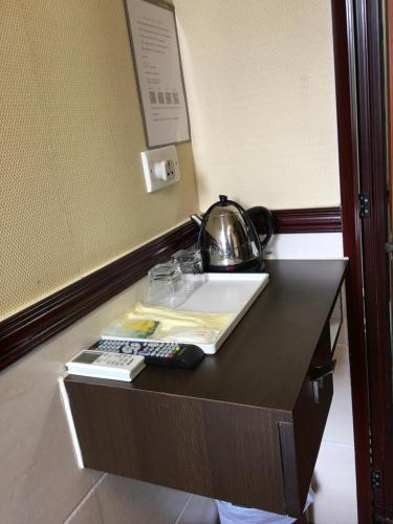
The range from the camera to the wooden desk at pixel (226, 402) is 106 cm.
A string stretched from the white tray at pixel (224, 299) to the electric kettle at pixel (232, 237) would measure 19 cm.
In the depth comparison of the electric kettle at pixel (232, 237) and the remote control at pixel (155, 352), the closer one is the remote control.
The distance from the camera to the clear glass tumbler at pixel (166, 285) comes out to 141 cm.
